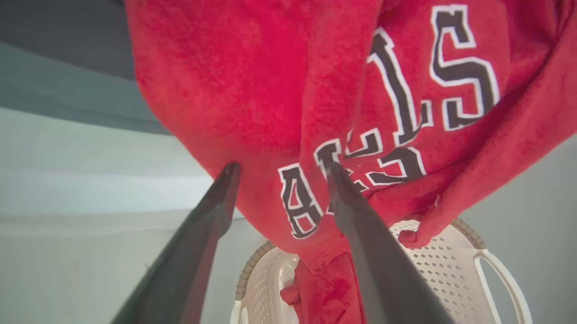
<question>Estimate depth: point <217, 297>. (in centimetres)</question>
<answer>38.2 centimetres</answer>
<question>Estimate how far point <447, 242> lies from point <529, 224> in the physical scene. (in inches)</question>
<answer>11.0 inches</answer>
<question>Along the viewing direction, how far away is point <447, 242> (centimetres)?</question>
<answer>28.6 centimetres</answer>
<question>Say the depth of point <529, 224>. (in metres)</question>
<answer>0.401 metres</answer>
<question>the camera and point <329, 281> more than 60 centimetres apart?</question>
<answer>no</answer>
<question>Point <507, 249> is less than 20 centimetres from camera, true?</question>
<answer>no</answer>
